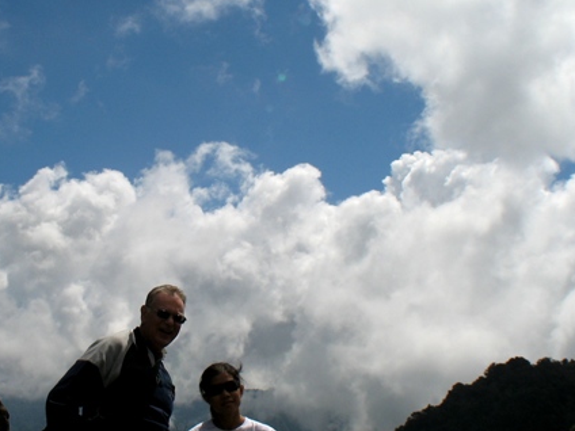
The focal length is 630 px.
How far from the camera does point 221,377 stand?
3849mm

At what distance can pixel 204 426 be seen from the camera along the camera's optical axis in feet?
12.9

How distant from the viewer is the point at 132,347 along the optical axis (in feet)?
11.3

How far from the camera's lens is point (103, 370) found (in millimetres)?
3324

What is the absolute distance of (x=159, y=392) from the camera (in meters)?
3.52

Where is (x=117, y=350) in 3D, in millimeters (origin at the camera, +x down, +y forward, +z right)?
(743, 3414, -943)

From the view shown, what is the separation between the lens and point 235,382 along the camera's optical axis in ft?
12.6

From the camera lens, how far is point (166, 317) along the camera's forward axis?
3.56m

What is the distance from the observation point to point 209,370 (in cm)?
391

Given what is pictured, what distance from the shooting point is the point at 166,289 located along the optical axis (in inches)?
144
